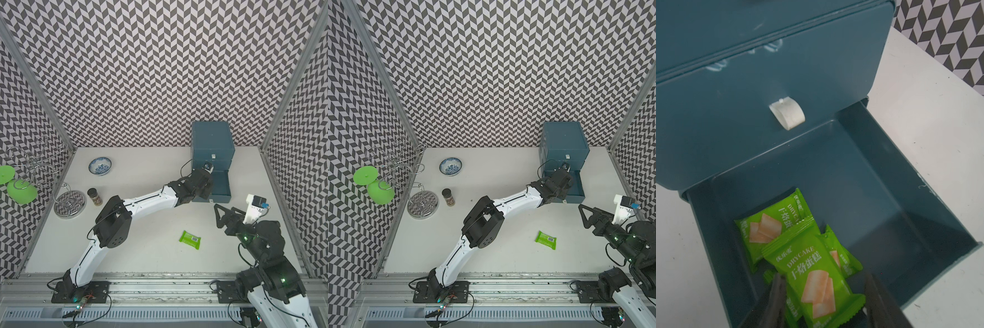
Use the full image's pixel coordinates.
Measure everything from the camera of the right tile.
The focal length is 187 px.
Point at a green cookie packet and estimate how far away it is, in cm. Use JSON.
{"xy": [819, 280], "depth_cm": 15.7}
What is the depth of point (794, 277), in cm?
16.0
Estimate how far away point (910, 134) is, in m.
0.275
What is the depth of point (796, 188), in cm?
20.7
